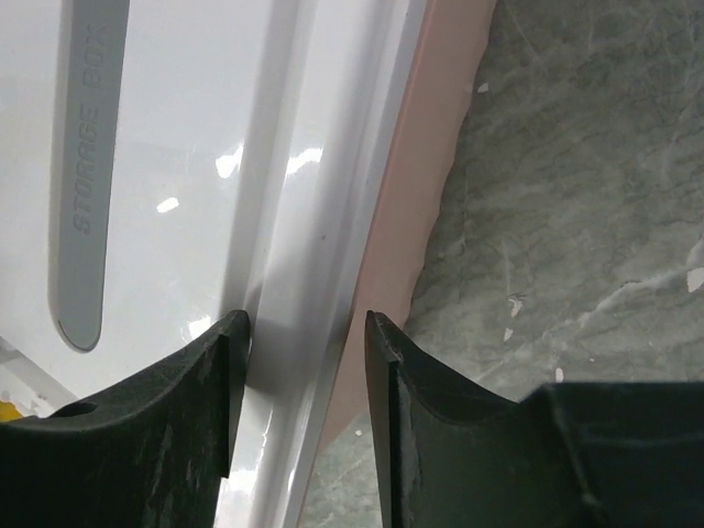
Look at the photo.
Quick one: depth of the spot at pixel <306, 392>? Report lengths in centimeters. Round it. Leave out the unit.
14
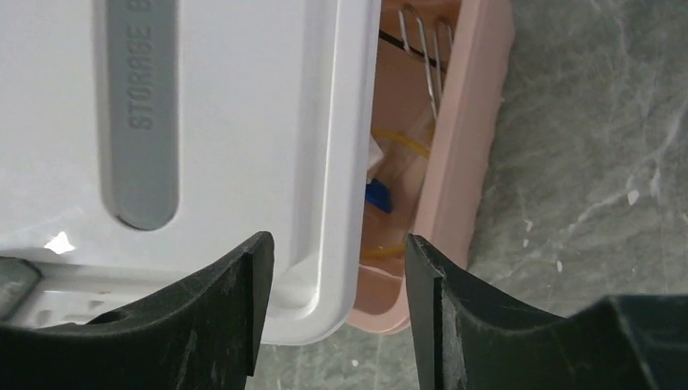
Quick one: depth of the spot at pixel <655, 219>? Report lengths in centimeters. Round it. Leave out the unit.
29
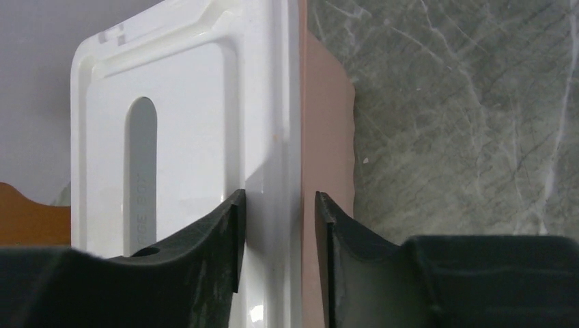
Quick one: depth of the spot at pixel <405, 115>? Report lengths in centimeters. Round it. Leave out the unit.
25
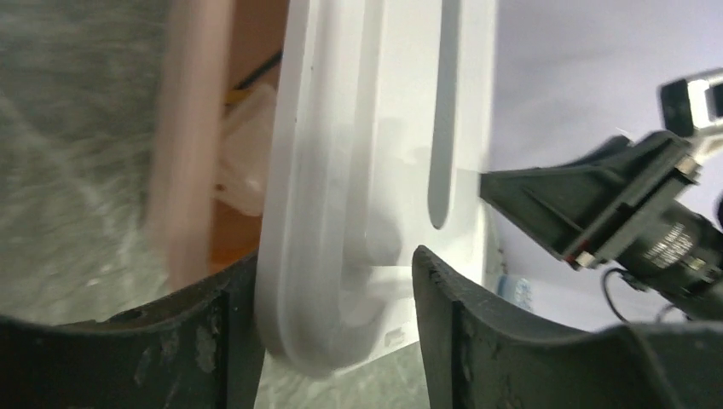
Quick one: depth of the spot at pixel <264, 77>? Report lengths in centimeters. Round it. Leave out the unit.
31
